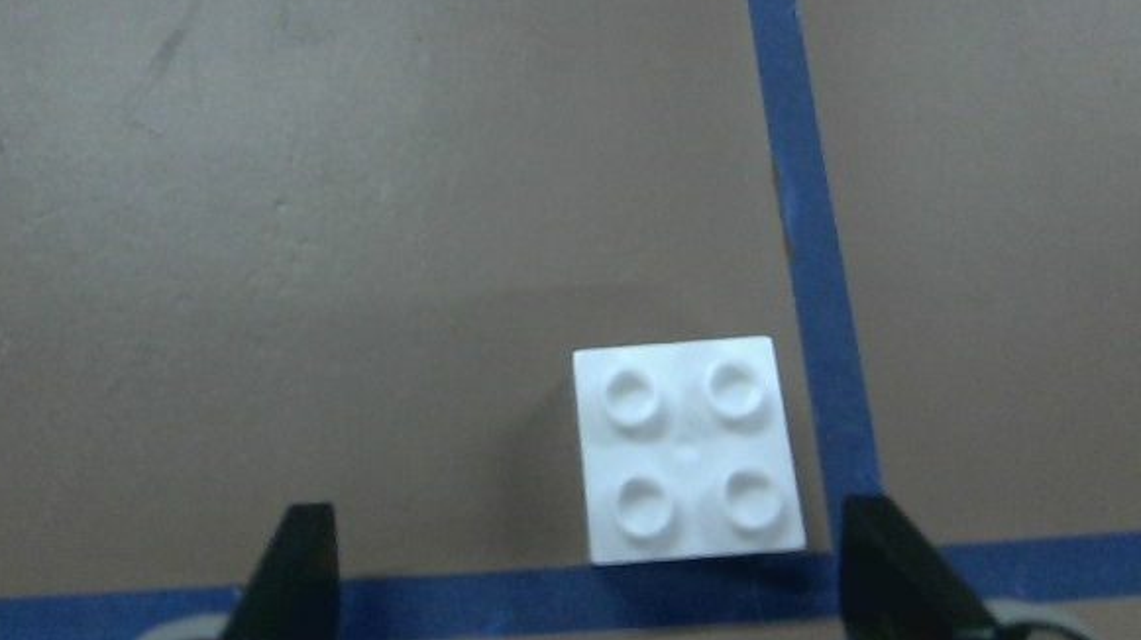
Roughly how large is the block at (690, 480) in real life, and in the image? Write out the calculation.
True size ≈ 3.1 cm
Endpoints: (680, 343), (697, 557)
Size in the image = √((697 - 680)² + (557 - 343)²) = 215 px
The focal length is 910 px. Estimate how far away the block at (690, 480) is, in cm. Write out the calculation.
Depth = focal length · true size / size in the image = 910 · 3.1 / 215 = 13.1 cm
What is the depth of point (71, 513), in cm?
15.8
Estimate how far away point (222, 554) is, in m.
0.155
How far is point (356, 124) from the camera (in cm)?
18.2
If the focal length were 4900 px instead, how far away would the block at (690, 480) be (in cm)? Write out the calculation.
Depth = focal length · true size / size in the image = 4900 · 3.1 / 215 = 70.7 cm
